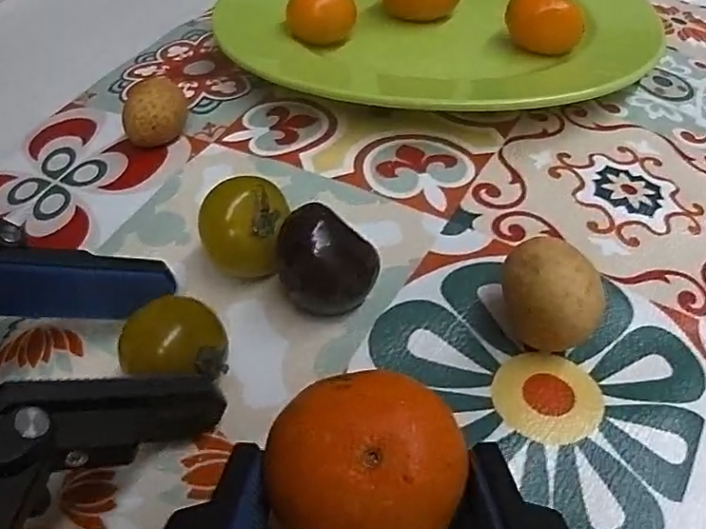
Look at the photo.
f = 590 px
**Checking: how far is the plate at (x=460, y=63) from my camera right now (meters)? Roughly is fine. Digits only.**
0.24

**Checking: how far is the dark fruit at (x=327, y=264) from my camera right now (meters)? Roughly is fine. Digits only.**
0.15

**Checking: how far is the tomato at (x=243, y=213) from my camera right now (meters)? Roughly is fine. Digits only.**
0.16

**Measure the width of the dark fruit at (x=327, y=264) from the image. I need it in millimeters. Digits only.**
29

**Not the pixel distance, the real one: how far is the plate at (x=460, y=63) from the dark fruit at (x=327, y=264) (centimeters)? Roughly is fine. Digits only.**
14

